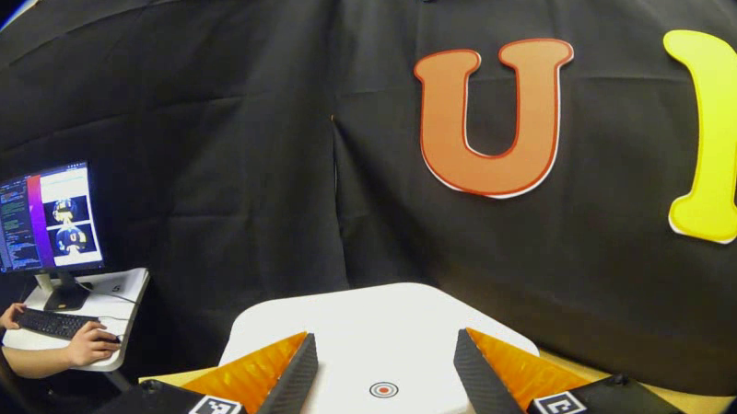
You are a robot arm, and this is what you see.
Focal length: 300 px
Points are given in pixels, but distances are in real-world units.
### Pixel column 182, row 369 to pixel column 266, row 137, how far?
Straight-line distance, pixel column 182, row 369 to pixel column 266, row 137: 105.8 centimetres.

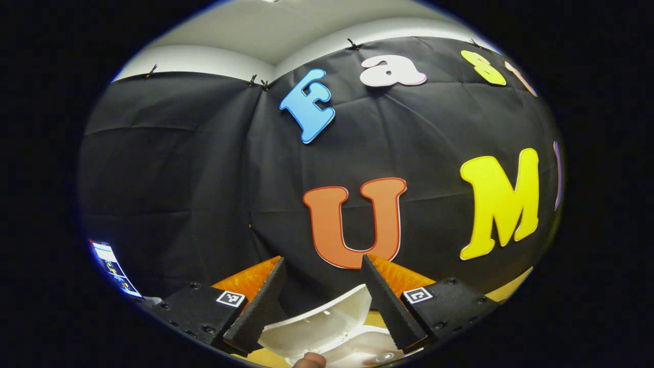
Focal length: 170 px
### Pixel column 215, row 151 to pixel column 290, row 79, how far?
Straight-line distance, pixel column 215, row 151 to pixel column 290, row 79: 54.2 centimetres.

